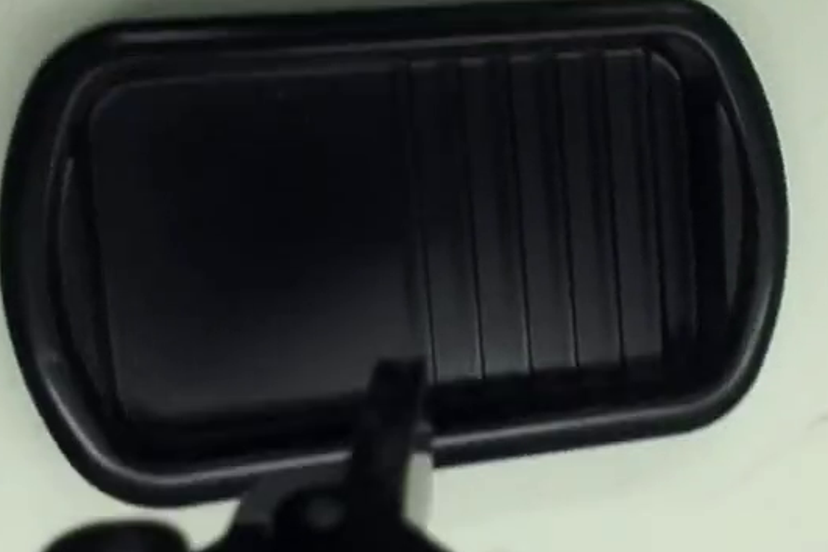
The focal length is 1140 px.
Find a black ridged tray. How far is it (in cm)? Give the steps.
Position in the image: (393, 225)
Opposite edges: (1, 272), (786, 219)
Apparent size = sqrt((786 - 1)^2 + (272 - 219)^2) = 787 px
True size: about 26.8 cm
Depth = focal length * true size / apparent size = 1140 * 26.8 / 787 = 38.8 cm
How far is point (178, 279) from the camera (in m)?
0.388
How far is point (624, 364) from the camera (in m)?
0.427
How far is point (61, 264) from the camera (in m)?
0.369
